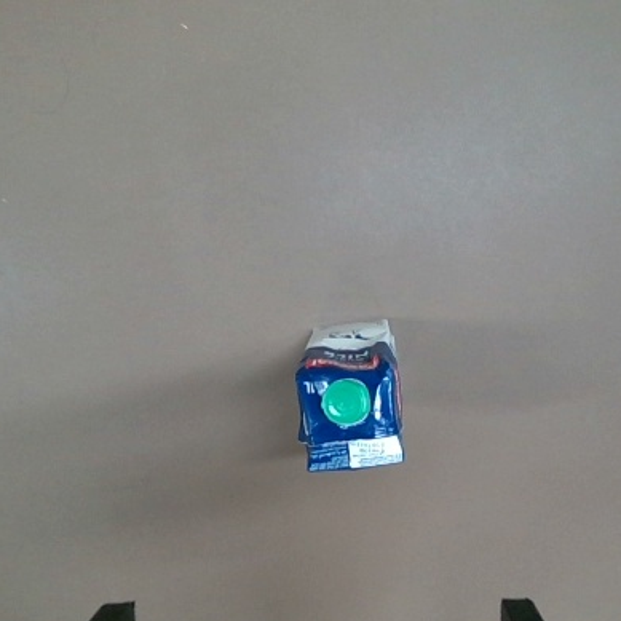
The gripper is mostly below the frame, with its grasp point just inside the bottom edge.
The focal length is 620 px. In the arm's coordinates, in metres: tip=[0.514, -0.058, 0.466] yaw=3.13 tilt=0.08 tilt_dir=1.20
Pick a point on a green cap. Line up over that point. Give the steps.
Green cap: pixel (347, 398)
Where the gripper would land: (350, 400)
Offset right in the image ≈ -0.003 m
Offset up in the image ≈ 0.001 m
Image right, in the arm's axes = (cos(yaw), sin(yaw)) = (cos(3.13), sin(3.13)) = (-1.000, 0.012)
Image up, in the arm's axes = (-sin(yaw), cos(yaw)) = (-0.012, -1.000)
Move = offset right × image right + offset up × image up = -0.003 × (-1.000, 0.012) + 0.001 × (-0.012, -1.000) = (0.003, -0.001) m
Target = tip + move = (0.514, -0.058) + (0.003, -0.001) = (0.517, -0.059) m
Length of the move = √(0.003² + (-0.001)²) = 0.003 m
Lined up before the move (within 0.02 m)? 0.003 < 0.02, so yes
